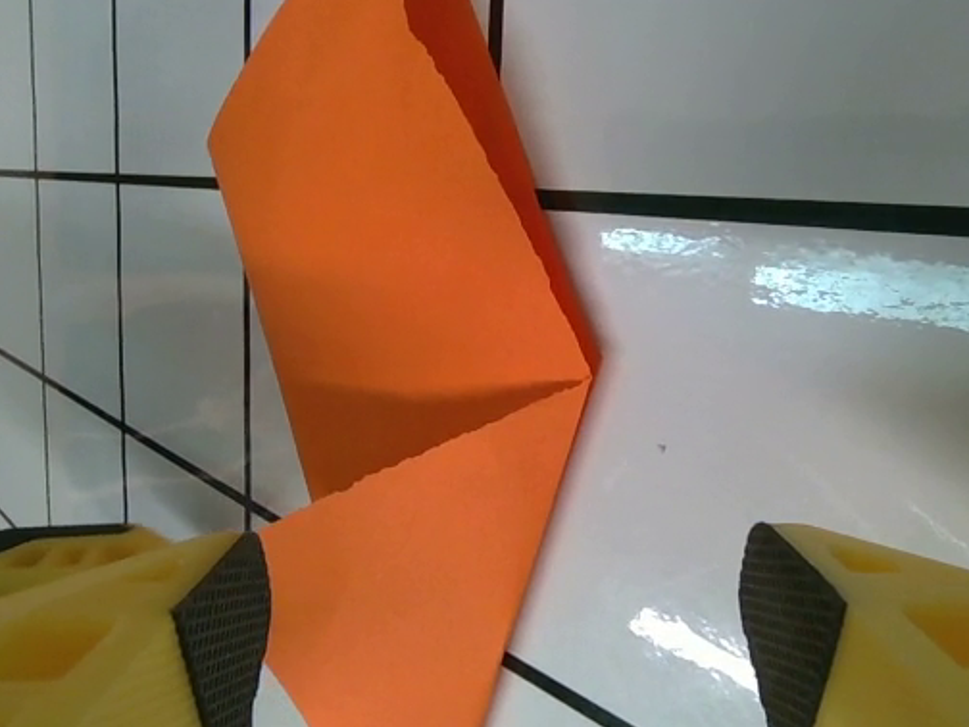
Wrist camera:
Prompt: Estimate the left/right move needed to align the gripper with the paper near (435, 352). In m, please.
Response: left: 0.014

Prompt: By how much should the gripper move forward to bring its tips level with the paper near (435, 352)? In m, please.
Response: 0.079

